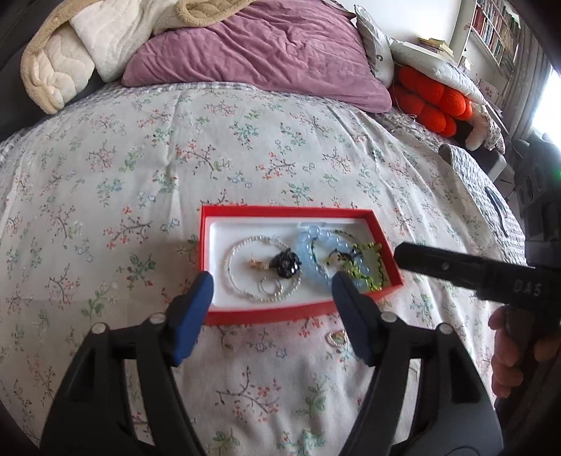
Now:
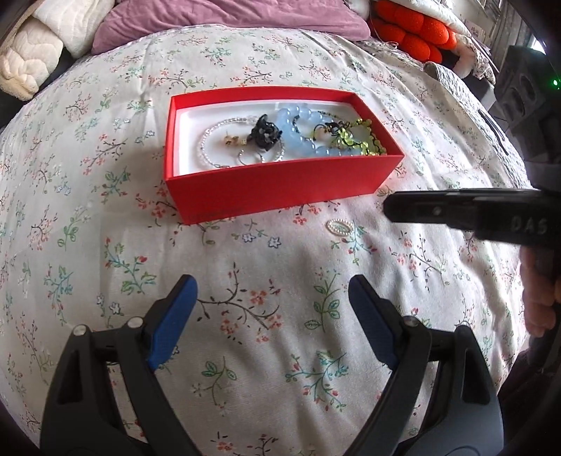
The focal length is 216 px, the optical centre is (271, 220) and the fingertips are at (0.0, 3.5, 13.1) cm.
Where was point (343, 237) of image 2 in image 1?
[337, 348]
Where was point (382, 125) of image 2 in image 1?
[390, 248]
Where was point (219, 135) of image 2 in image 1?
[244, 256]
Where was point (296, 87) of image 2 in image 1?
[319, 207]
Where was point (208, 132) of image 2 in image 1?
[235, 251]
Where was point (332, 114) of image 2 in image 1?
[347, 232]
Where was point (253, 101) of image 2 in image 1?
[278, 219]
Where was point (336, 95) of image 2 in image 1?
[353, 213]
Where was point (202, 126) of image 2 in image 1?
[230, 241]
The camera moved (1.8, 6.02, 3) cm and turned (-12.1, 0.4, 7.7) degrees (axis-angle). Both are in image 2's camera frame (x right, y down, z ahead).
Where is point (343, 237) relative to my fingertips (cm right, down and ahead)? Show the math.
Same point in image 1: (337, 348)
Lens distortion: too large to triangulate
Depth by eye ≈ 16.5 cm
Right of the camera ≈ 5.7 cm
Down from the camera ≈ 1.3 cm
Offset = (right, down, depth) − fingertips = (5.7, 1.3, 16.5) − (0.0, 3.5, 13.1) = (5.7, -2.2, 3.4) cm
Would closing now pinch that exact spot? no
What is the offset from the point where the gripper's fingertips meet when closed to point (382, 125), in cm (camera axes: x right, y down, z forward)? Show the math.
Same point in image 1: (390, 248)
Lens distortion: too large to triangulate
Depth by eye ≈ 16.2 cm
Right of the camera ≈ 10.0 cm
Down from the camera ≈ -8.6 cm
Offset = (right, down, depth) − fingertips = (10.0, -8.6, 16.2) − (0.0, 3.5, 13.1) = (10.0, -12.1, 3.1) cm
Would closing now pinch that exact spot? no
